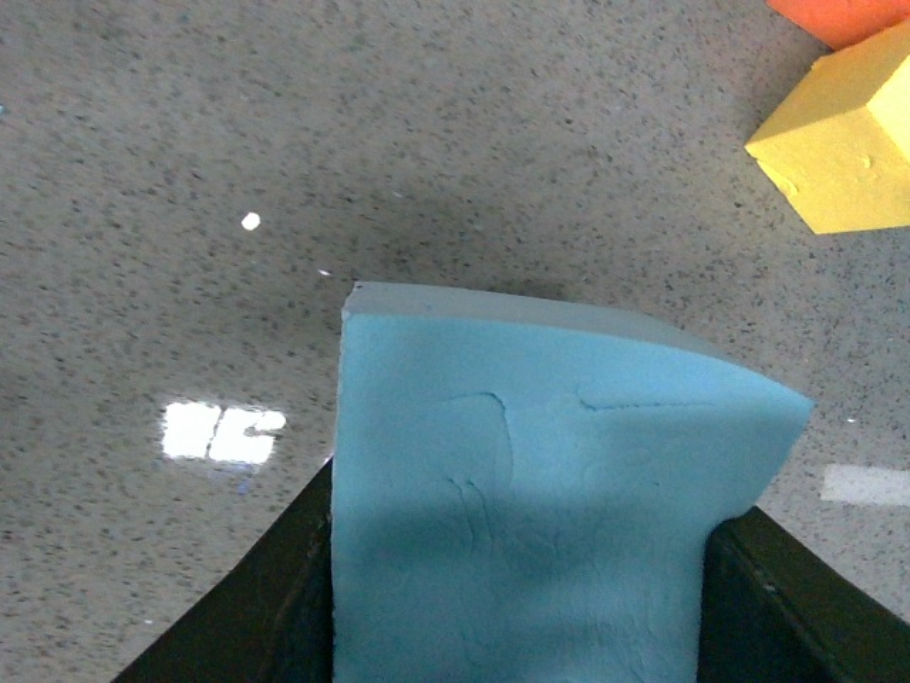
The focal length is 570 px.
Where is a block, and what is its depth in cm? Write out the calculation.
Pixel: (545, 456)
Edges: (333, 481), (748, 508)
Size in pixels = √((748 − 333)² + (508 − 481)²) = 416 px
Real size ≈ 5.6 cm
Depth = focal length × real size ÷ size in pixels = 570 × 5.6 ÷ 416 = 7.7 cm
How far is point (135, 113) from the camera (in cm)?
20.7
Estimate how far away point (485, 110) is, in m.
0.236
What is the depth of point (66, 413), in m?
0.209
